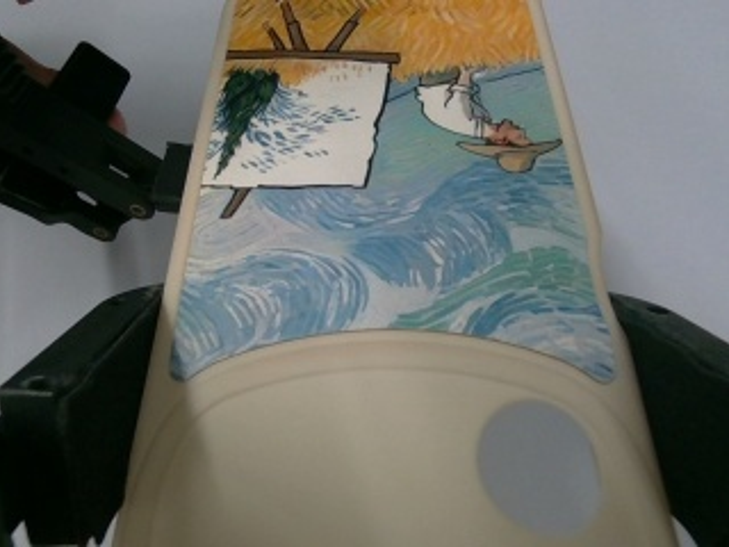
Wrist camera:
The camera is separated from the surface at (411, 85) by 9 centimetres.
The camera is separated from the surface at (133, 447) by 7 centimetres.
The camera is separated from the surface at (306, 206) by 8 centimetres.
